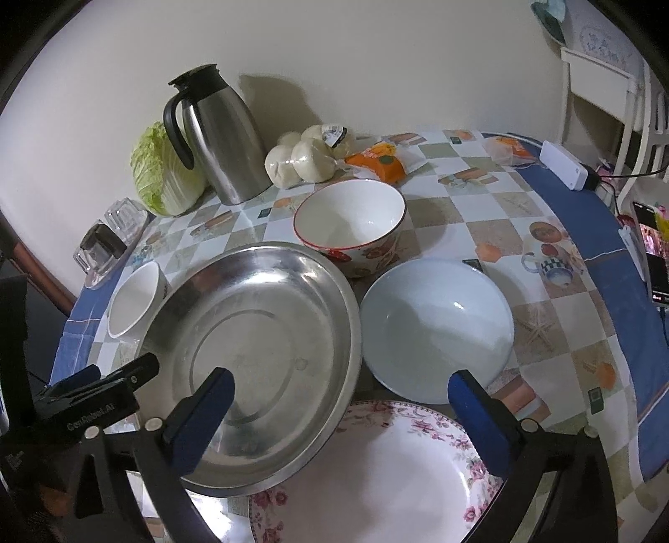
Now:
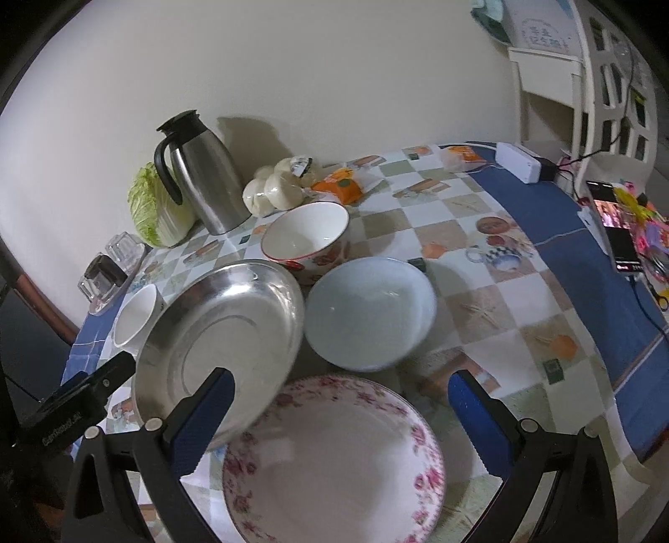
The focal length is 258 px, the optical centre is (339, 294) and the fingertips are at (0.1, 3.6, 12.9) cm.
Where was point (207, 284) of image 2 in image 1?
[224, 267]
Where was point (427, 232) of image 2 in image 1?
[481, 229]
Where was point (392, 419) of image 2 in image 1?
[450, 451]
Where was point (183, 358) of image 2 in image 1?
[192, 355]
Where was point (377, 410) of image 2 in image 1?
[433, 440]
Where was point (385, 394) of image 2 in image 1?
[448, 425]
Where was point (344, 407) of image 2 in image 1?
[395, 435]
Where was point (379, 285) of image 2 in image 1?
[451, 295]
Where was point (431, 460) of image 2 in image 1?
[487, 494]
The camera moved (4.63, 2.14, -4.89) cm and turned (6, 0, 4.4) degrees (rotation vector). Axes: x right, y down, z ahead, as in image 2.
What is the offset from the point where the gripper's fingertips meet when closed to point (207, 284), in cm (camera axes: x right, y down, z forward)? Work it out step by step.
Same point in image 1: (224, 267)
Lens distortion: small
Without the rotation = (224, 267) rotated by (-6, 0, -4.4) degrees = (224, 303)
Shift in y = 303 − 284 = 19 px
Pixels from centre = 303 − 294 = 9 px
Depth = (focal length × move down − pixels from centre × move ahead) ÷ shift = (258 × 2.14 − 9 × (-4.89)) ÷ 19 = (552.12 − (-44.01)) ÷ 19 = 596.13 ÷ 19 = 31.4 cm
Right of the camera ≈ -17.7 cm
Down from the camera ≈ -1.4 cm
Offset = (right, down, depth) − fingertips = (-17.7, -1.4, 31.4) − (0.1, 3.6, 12.9) = (-17.8, -5.0, 18.5) cm
Between the fingers? no
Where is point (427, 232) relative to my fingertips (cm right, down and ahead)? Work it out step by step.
Same point in image 1: (481, 229)
Lens distortion: too large to triangulate
Depth by eye ≈ 32.6 cm
Right of the camera ≈ 11.9 cm
Down from the camera ≈ -8.4 cm
Offset = (right, down, depth) − fingertips = (11.9, -8.4, 32.6) − (0.1, 3.6, 12.9) = (11.8, -12.0, 19.7) cm
Between the fingers? no
